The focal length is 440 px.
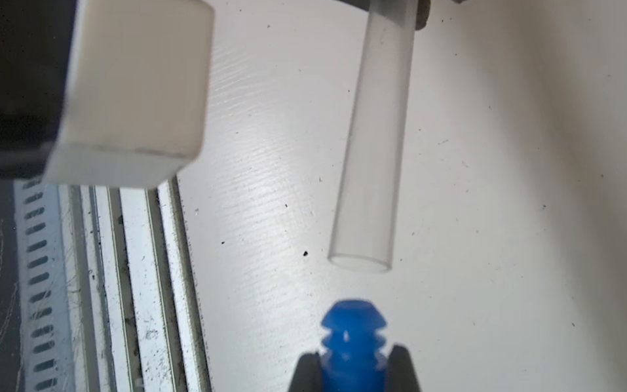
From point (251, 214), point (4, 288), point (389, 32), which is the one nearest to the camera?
point (389, 32)

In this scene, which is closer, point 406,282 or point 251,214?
point 406,282

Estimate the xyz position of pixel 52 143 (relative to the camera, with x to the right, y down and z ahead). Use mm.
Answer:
(-36, -7, 62)

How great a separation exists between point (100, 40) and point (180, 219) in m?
0.259

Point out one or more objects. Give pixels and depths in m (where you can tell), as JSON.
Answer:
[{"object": "clear test tube", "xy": [371, 125]}, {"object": "blue stopper", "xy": [351, 377], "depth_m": 0.094}]

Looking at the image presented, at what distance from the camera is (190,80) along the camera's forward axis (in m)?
0.071

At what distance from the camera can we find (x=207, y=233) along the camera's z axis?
305 mm

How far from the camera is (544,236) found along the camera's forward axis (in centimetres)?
24.5

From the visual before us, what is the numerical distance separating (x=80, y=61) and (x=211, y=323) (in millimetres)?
254

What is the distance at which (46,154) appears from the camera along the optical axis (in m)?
0.064

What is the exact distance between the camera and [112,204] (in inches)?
13.05

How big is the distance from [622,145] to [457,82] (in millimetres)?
97

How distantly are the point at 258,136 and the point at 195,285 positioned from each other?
0.327 feet

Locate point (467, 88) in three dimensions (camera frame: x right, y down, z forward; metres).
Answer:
(0.097, -0.063, 0.264)

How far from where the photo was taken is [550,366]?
0.240 metres

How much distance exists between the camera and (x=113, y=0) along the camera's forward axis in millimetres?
65

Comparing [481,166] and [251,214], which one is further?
[251,214]

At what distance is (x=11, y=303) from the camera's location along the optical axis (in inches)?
13.46
